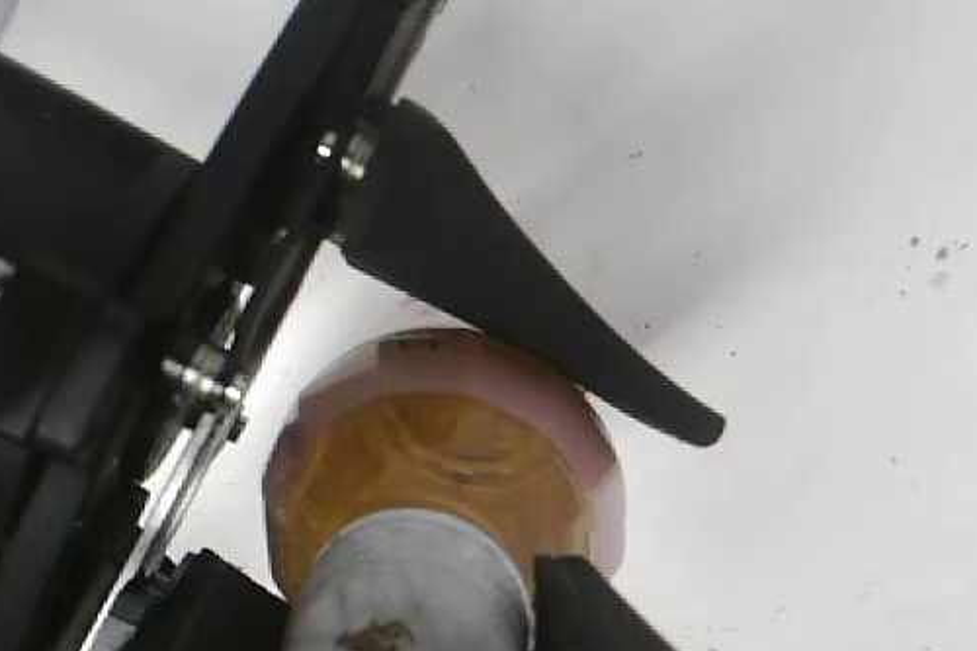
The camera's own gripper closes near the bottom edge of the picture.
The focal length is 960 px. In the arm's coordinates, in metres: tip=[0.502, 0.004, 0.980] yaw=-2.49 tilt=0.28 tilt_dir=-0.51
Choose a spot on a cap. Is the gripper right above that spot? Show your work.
Cap: at (407, 646)
Where the gripper would land: (390, 635)
Offset right in the image ~ 0.003 m
Offset up in the image ~ 0.003 m
Image right, in the arm's axes = (cos(yaw), sin(yaw)) = (cos(-2.49), sin(-2.49)) = (-0.795, -0.606)
Image up, in the arm's axes = (-sin(yaw), cos(yaw)) = (0.606, -0.795)
Move = offset right * image right + offset up * image up = 0.003 * (-0.795, -0.606) + 0.003 * (0.606, -0.795) = (-0.001, -0.004) m
New position = tip + move = (0.502, 0.004) + (-0.001, -0.004) = (0.501, 0.000) m
Length of the move = sqrt((-0.001)**2 + (-0.004)**2) = 0.004 m
Lined up (within 0.02 m)? 0.004 < 0.02, so yes
